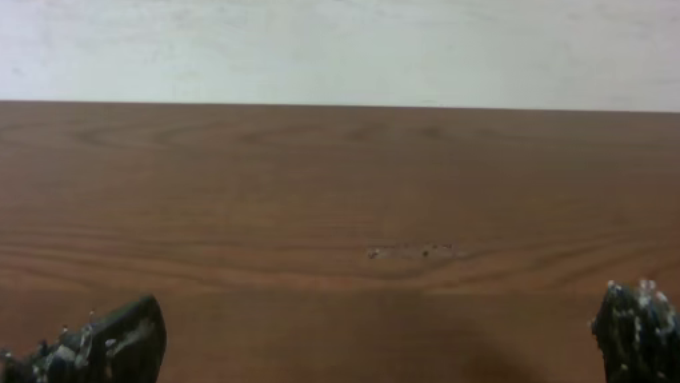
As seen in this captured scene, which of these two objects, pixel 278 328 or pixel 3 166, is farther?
pixel 3 166

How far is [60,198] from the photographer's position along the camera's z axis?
433 millimetres

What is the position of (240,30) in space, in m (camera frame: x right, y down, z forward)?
(-0.125, -0.206, 0.552)

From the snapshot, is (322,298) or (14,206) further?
(14,206)

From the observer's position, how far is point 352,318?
30.1 centimetres

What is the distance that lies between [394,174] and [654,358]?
38.0 cm

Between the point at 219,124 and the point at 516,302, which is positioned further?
the point at 219,124

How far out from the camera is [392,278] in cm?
33.0

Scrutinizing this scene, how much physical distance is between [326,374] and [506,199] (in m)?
0.245

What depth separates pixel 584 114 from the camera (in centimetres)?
56.8

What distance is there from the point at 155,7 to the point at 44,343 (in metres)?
0.414

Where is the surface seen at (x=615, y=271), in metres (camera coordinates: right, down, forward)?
(0.217, 0.063, 0.327)

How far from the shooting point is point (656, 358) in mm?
74

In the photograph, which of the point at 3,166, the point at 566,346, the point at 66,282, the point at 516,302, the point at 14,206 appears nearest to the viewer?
the point at 566,346

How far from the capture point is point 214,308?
313 mm

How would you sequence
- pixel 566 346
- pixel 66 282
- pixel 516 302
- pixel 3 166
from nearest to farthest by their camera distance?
pixel 566 346 → pixel 516 302 → pixel 66 282 → pixel 3 166

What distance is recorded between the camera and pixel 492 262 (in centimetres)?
34.0

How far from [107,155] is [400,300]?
1.237ft

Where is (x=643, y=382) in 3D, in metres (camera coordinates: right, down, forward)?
(0.059, 0.037, 0.080)

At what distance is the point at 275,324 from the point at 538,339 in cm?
17.5

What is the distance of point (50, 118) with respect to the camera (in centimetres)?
58.4

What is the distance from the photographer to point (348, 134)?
0.529 meters

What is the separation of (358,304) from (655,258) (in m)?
0.249
